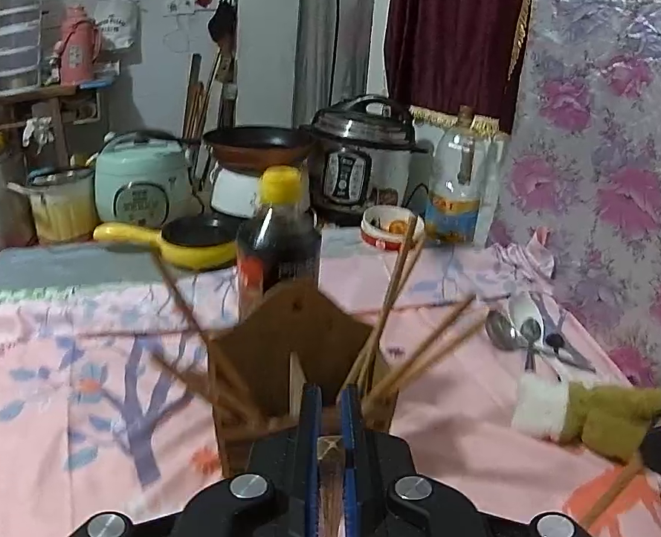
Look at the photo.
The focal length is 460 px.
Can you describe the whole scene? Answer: A black gripper reaches over a table with a pink patterned cloth, toward a wooden holder with thin sticks in it. Behind it are a bottle with a yellow cap and a row of cookware and kitchen appliances. A floral covering and a dark red curtain hang at the right.
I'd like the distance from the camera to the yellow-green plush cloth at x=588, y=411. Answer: ~42.8 cm.
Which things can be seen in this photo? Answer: There are pans, a rice cooker, a pressure cooker, bottles, chopsticks in a wooden holder, spoons, a plush item and a patterned tablecloth.
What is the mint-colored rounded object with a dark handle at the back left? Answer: It looks like a rice cooker.
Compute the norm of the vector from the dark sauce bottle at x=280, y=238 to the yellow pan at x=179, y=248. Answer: ~42.4 cm.
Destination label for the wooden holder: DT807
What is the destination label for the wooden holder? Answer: The destination label for the wooden holder is DT807.
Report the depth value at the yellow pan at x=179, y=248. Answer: ~74.8 cm.
